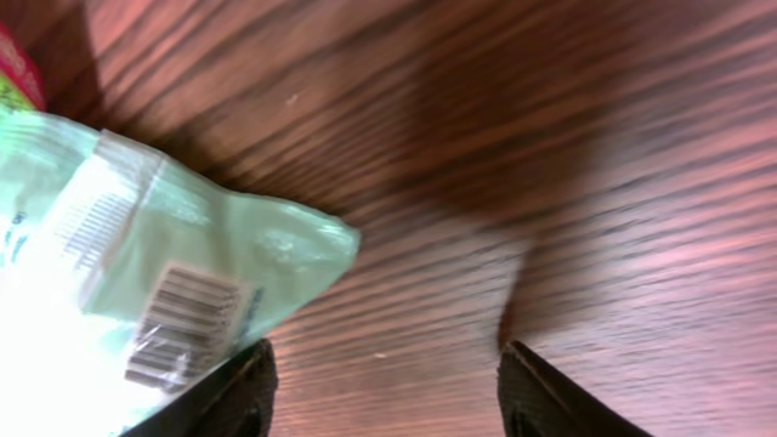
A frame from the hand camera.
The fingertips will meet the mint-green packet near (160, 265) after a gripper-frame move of 4.8 centimetres left, 2.7 centimetres up and 0.0 centimetres back.
